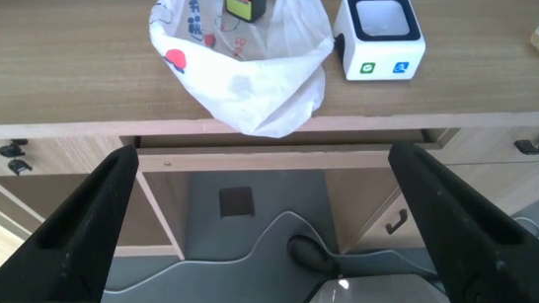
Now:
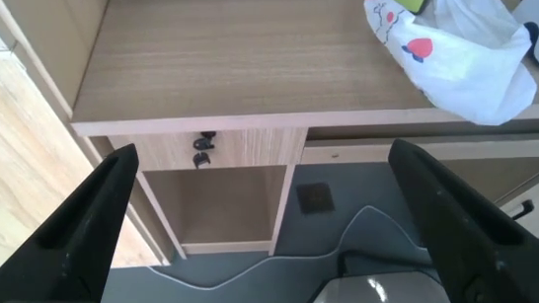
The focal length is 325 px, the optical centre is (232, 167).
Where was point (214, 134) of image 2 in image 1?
[26, 142]
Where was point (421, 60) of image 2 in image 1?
[182, 71]
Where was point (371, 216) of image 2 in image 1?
[290, 222]
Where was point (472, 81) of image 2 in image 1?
[229, 93]
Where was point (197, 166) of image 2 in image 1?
[18, 172]
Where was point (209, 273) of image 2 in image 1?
[120, 276]
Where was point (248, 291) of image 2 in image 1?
[155, 295]
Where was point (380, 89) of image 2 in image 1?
[180, 98]
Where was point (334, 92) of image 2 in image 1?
[132, 101]
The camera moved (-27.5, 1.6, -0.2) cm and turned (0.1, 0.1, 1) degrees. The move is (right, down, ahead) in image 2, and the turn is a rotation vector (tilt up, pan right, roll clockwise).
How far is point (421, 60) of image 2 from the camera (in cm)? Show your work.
Match in image 1: (182, 71)
Lens distortion: small
Without the rotation = (182, 71) rotated by (-0.1, -0.1, -1) degrees = (180, 72)
Parallax in x = 180 - 421 = -241 px
Pixels from centre = 180 - 232 = -52 px
Depth = (focal length × move right - pixels from centre × move ahead) / parallax = (325 × (-27.5) - (-52) × (-0.2)) / (-241) = (-8937.5 - 10.4) / (-241) = -8947.9 / (-241) = 37.1 cm
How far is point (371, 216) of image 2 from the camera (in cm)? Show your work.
Match in image 1: (290, 222)
Lens distortion: small
Without the rotation = (290, 222) rotated by (-0.1, -0.1, -1) degrees = (290, 222)
Parallax in x = 290 - 371 = -81 px
Pixels from centre = 290 - 232 = 58 px
Depth = (focal length × move right - pixels from centre × move ahead) / parallax = (325 × (-27.5) - 58 × (-0.2)) / (-81) = (-8937.5 - (-11.6)) / (-81) = -8925.9 / (-81) = 110.2 cm
